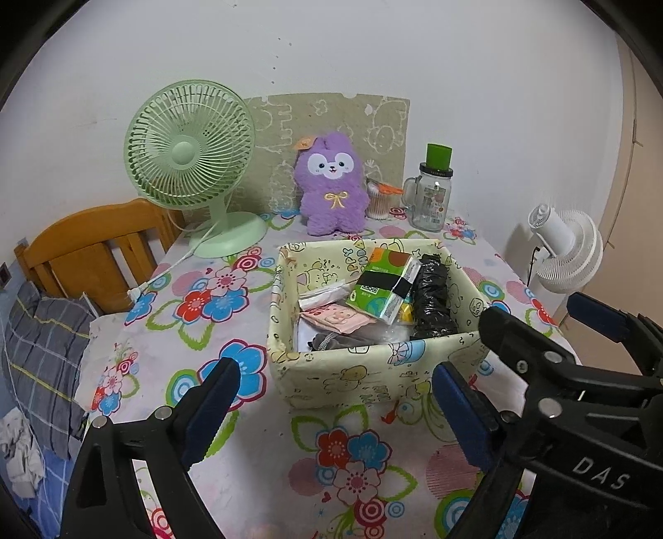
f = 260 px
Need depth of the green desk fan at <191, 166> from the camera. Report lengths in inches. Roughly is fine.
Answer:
12 inches
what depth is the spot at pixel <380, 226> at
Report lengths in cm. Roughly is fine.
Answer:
53 centimetres
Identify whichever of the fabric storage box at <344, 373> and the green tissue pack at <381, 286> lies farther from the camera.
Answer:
The green tissue pack
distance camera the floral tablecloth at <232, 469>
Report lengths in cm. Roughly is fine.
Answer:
18 centimetres
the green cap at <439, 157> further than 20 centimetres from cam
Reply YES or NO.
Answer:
YES
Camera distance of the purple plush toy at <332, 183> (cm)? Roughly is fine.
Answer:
46 centimetres
